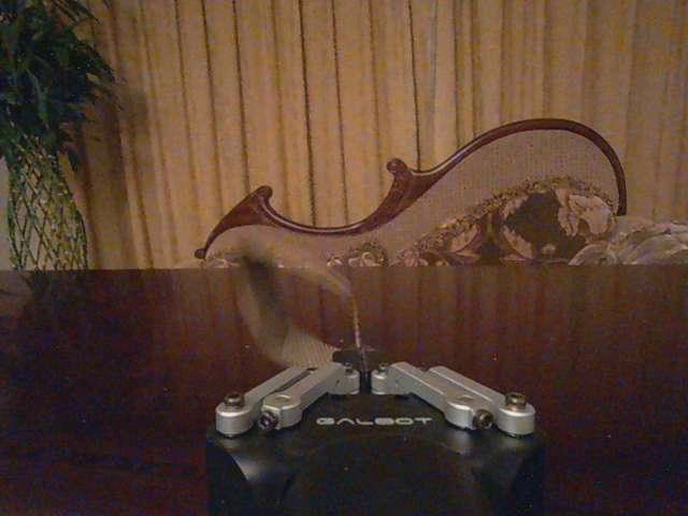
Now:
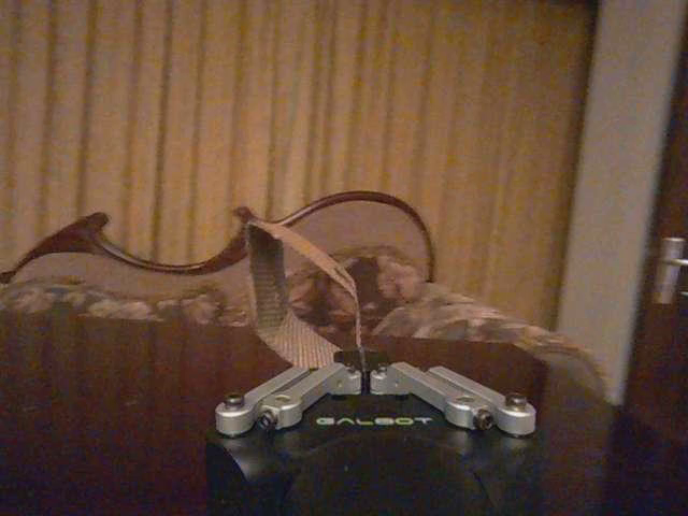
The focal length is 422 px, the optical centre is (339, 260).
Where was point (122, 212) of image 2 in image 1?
[282, 183]
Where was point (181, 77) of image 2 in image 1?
[317, 42]
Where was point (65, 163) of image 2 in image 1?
[230, 148]
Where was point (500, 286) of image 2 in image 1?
out of view
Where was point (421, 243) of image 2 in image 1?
[608, 169]
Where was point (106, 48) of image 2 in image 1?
[249, 32]
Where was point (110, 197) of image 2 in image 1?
[270, 171]
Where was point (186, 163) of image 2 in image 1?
[332, 128]
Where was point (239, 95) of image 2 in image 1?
[375, 45]
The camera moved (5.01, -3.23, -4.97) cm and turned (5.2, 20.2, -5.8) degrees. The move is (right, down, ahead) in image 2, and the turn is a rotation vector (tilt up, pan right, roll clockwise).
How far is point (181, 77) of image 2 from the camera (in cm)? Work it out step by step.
Match in image 1: (317, 42)
Lens distortion: small
Corrected for the turn = (317, 42) rotated by (-5.2, -20.2, 5.8) degrees = (185, 66)
Shift in y = 66 - 77 = -11 px
Pixels from centre = 66 - 260 = -194 px
Depth = (focal length * move down - pixels from centre * move ahead) / shift = (422 * (-3.23) - (-194) * (-4.97)) / (-11) = (-1363.06 - 964.18) / (-11) = -2327.24 / (-11) = 211.6 cm
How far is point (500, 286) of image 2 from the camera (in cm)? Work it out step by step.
Match in image 1: out of view, so can't triangulate
Depth ~ 240.5 cm
